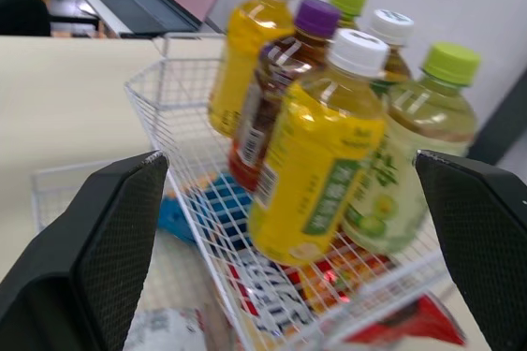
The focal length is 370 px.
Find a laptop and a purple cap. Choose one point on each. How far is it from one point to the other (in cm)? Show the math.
Laptop: at (182, 0), depth ≈ 121.2 cm
Purple cap: at (316, 18), depth ≈ 24.7 cm
Difference in the image plane ≈ 46.7 cm
Depth difference = 121.2 - 24.7 = 96.5 cm
Total distance = √(difference in the image plane² + depth difference²) = √(46.7² + 96.5²) = 107.2 cm
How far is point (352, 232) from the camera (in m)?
0.290
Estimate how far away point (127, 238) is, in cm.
7.4
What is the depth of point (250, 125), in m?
0.286
